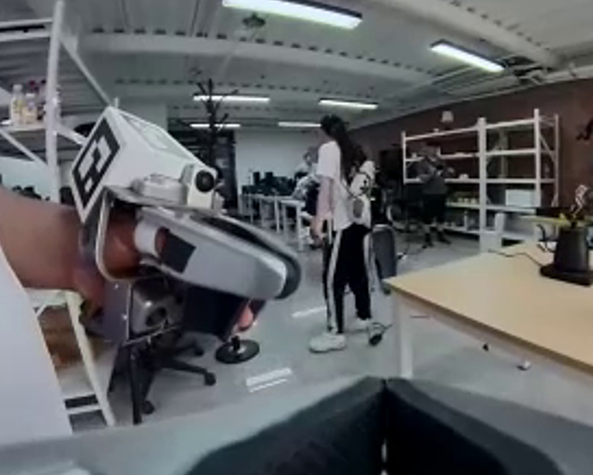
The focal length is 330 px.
Estimate how far from the lens the surface at <219, 16> is.

3.18 meters

Find the real distance, not the image one, between the surface at <219, 16> and the surface at <365, 55>.

2.16 meters

What is the depth value of the surface at <162, 72>?

4.92 meters

What distance is the surface at <504, 223> from the camera at?

3.54 meters

What depth does the camera see the surface at <365, 55> at?

4.29 meters

